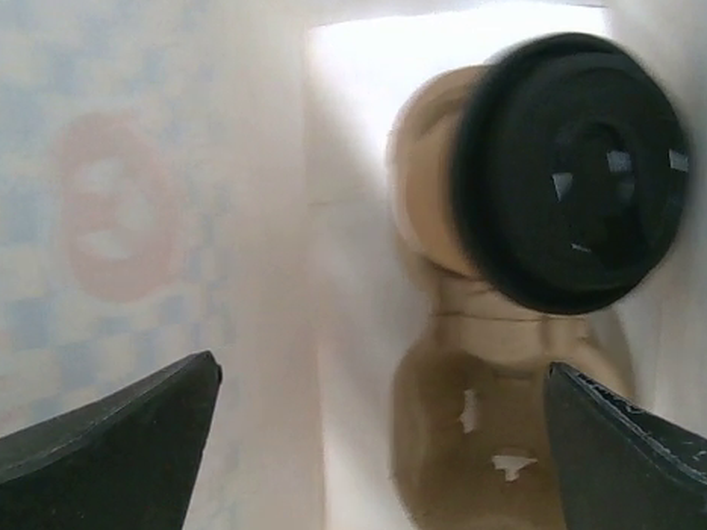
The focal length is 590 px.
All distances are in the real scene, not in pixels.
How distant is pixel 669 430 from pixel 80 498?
0.311 ft

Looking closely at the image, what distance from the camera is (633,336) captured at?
272 millimetres

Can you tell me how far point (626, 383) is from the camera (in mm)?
269

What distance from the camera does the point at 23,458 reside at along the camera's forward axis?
8.6 centimetres

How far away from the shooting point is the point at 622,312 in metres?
0.275

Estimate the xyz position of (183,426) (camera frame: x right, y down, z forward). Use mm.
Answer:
(-37, 35, 131)

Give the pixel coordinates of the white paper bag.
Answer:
(146, 208)

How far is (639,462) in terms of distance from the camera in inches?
3.36

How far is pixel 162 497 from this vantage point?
0.119m

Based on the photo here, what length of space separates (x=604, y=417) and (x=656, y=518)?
0.081 feet

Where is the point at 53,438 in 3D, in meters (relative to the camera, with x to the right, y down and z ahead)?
(-0.046, 0.027, 0.094)

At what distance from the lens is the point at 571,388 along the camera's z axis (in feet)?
0.401

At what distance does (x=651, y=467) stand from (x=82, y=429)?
0.290 feet

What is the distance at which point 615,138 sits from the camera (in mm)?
200
